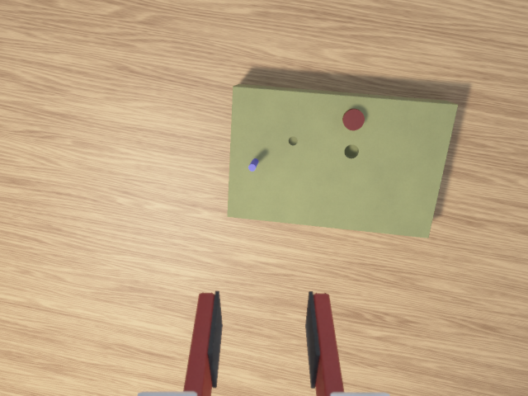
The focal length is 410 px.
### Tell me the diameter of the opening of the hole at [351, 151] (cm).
About 1.3cm

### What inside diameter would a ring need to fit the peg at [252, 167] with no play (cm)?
About 0.6cm

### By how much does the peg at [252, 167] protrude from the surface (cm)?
About 2.2cm

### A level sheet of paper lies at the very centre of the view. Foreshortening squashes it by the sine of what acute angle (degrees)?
About 70 deg

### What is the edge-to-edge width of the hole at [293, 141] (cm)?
About 0.8cm

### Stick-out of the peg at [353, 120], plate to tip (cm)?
About 0.7cm

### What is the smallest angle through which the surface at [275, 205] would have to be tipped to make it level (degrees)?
About 0 deg

